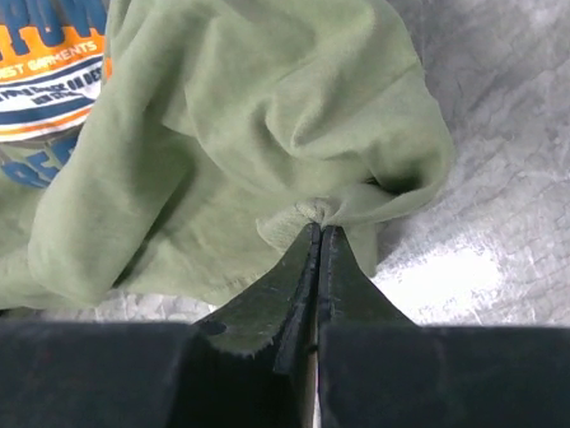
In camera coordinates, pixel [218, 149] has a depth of 21.2 cm.
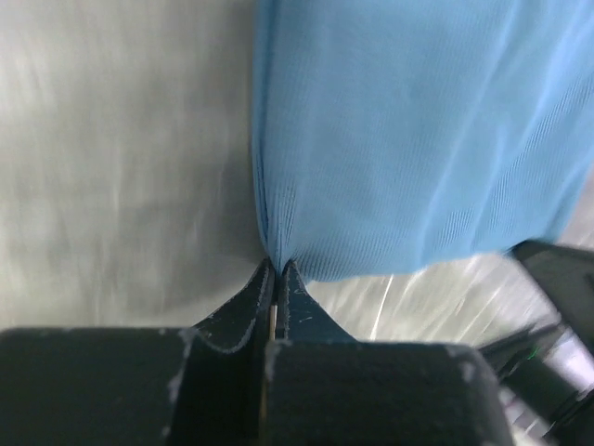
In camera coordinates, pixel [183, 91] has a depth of 10.8 cm.
